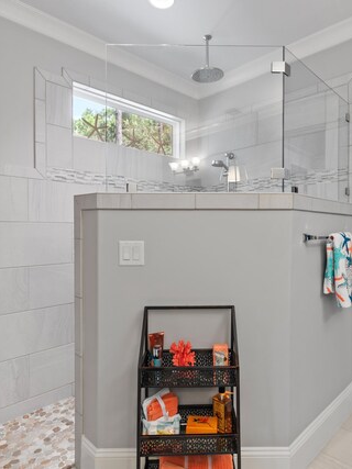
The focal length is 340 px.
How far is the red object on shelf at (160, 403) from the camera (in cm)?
145.4
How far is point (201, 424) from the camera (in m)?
1.441
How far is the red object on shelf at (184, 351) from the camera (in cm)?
147.7
